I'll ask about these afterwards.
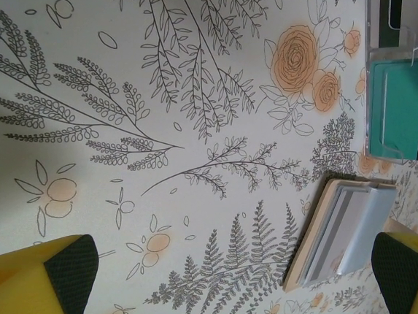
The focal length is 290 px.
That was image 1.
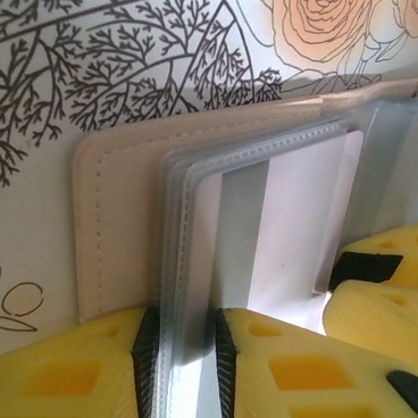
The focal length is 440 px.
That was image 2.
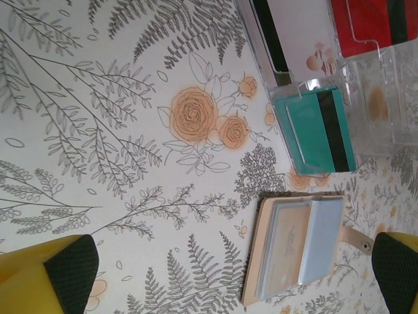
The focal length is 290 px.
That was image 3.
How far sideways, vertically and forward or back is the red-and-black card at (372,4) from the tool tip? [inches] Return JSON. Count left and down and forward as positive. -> {"left_in": -4.1, "down_in": -2.9, "forward_in": 6.4}
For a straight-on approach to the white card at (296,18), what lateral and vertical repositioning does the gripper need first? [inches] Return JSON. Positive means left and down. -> {"left_in": -1.9, "down_in": -2.5}
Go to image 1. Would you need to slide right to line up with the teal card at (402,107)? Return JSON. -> {"estimate": true}
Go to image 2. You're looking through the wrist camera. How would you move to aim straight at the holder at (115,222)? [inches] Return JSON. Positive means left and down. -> {"left_in": 0.5, "down_in": -1.1}
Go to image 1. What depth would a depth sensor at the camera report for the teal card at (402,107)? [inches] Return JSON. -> {"estimate_in": 8.6}
